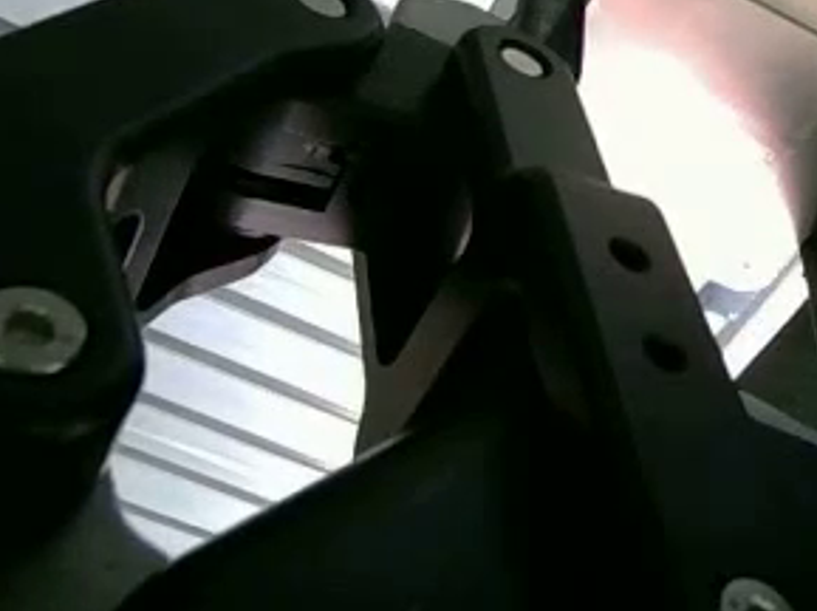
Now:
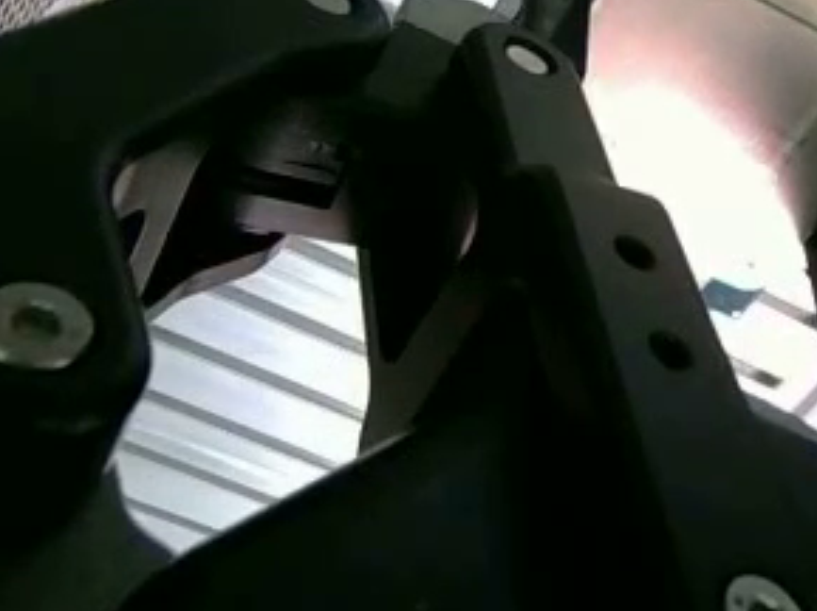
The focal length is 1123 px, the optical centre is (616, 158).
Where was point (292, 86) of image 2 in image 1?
on the gripper
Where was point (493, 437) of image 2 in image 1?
on the gripper
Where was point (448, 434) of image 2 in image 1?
on the gripper
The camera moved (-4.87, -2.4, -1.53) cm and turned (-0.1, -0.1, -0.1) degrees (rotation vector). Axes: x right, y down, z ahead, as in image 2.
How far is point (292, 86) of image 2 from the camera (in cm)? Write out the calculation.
In image 1: it moves with the camera, so can't triangulate
Depth by eye: about 10.3 cm
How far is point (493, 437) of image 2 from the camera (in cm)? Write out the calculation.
In image 1: it moves with the camera, so can't triangulate
Depth by eye: about 7.7 cm
